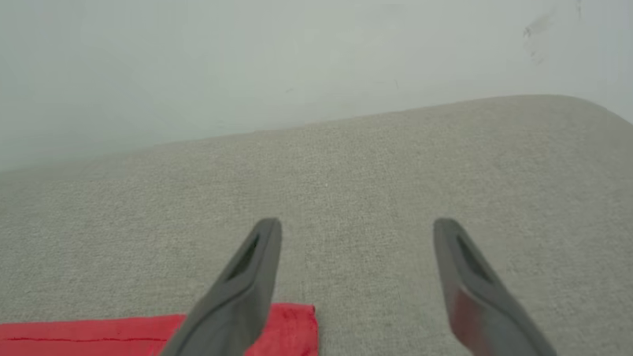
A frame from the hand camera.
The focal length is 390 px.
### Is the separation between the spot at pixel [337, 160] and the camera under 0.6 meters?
yes

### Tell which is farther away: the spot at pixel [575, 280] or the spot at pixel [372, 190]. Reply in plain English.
The spot at pixel [372, 190] is further.

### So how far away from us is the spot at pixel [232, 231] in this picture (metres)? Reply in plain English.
The depth is 0.280 meters.

